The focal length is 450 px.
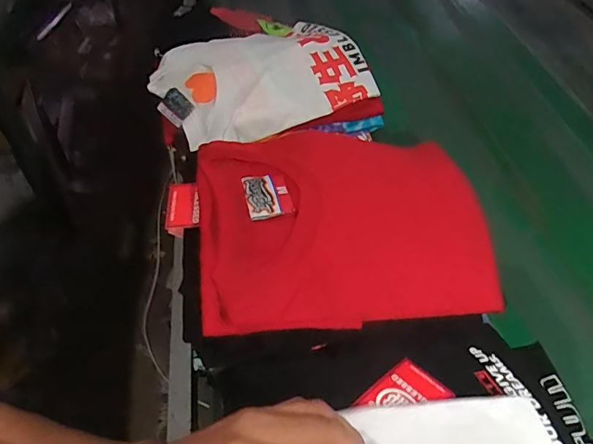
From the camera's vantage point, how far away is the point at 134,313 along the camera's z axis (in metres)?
1.73

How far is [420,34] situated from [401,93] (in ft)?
1.49

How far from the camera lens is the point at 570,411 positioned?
40.3cm

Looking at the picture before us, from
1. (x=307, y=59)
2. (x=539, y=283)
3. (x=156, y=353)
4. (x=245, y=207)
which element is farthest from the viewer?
(x=156, y=353)

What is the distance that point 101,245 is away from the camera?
1.80m

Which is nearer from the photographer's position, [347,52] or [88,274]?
[347,52]

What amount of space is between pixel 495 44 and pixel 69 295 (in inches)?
71.50

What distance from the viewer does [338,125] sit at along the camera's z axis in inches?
24.76

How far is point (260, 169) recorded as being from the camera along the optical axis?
42.4 cm

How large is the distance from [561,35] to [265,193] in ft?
4.49

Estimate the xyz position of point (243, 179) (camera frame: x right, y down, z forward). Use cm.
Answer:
(-4.8, -3.9, 40.8)

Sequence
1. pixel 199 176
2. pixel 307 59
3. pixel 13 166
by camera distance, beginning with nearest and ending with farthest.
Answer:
pixel 199 176 → pixel 307 59 → pixel 13 166

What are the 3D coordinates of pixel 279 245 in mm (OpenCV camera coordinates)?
(-14, 20, 379)

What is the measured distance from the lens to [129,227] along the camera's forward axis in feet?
5.95

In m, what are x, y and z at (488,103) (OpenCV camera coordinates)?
(0.450, -0.278, 1.053)

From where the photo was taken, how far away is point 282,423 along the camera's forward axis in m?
0.25

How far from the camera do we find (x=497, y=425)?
1.106ft

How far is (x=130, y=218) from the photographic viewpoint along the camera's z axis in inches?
71.35

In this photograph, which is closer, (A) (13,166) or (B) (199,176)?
(B) (199,176)

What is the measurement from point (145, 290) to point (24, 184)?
1.967 ft

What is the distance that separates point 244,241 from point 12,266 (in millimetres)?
1799

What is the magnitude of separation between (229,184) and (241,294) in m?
0.10
